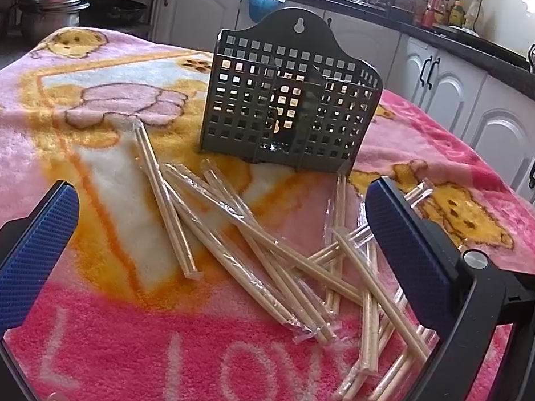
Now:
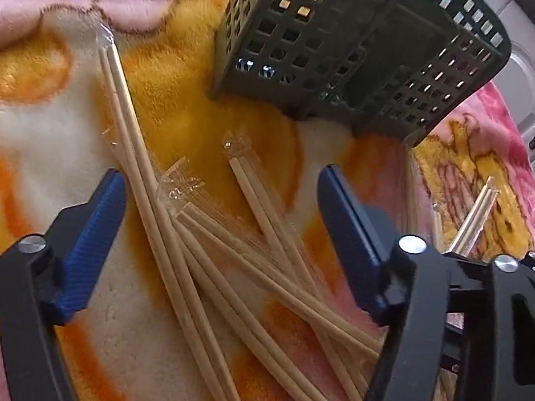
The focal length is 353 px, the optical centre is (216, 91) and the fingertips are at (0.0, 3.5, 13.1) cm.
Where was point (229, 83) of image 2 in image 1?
[206, 144]
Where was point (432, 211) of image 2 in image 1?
[360, 209]
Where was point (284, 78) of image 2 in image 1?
[236, 137]
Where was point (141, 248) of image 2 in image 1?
[148, 198]
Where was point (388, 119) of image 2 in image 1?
[316, 157]
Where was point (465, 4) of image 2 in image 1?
[361, 75]
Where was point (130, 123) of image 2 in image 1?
[150, 155]
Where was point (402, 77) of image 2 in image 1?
[310, 124]
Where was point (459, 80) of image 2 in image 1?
[361, 118]
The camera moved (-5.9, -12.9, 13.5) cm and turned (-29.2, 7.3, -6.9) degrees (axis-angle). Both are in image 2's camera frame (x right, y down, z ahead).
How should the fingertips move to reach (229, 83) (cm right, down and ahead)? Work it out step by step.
Match in image 1: (206, 144)
Lens distortion: small
Corrected for the turn = (206, 144) rotated by (29.2, -7.3, 6.9) degrees = (163, -47)
Parallax in y = -47 - 83 = -130 px
Pixels from centre = -47 - 91 = -138 px
Depth = (focal length * move down - pixels from centre * move ahead) / parallax = (353 * (-12.9) - (-138) * 13.5) / (-130) = (-4553.7 - (-1863)) / (-130) = -2690.7 / (-130) = 20.7 cm
Right of the camera = (x - centre x) * depth / focal length = (229 - 216) * 20.7 / 353 = 0.8 cm
Down from the camera = (y - centre y) * depth / focal length = (83 - 91) * 20.7 / 353 = -0.5 cm
From the fingertips = (right, down, depth) - fingertips = (0.8, -0.5, 20.7) - (0.0, 3.5, 13.1) = (0.8, -4.0, 7.6) cm
Would closing now pinch that exact spot? no
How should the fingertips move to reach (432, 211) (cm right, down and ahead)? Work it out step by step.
Match in image 1: (360, 209)
Lens distortion: large, but it mostly cancels out here
Corrected for the turn = (360, 209) rotated by (29.2, -7.3, 6.9) degrees = (301, 36)
Parallax in y = 36 - 211 = -175 px
Pixels from centre = 36 - 91 = -55 px
Depth = (focal length * move down - pixels from centre * move ahead) / parallax = (353 * (-12.9) - (-55) * 13.5) / (-175) = (-4553.7 - (-742.5)) / (-175) = -3811.2 / (-175) = 21.8 cm
Right of the camera: about 16.3 cm
Down from the camera: about 9.1 cm
From the fingertips = (right, down, depth) - fingertips = (16.3, 9.1, 21.8) - (0.0, 3.5, 13.1) = (16.3, 5.6, 8.7) cm
Would closing now pinch that exact spot? no
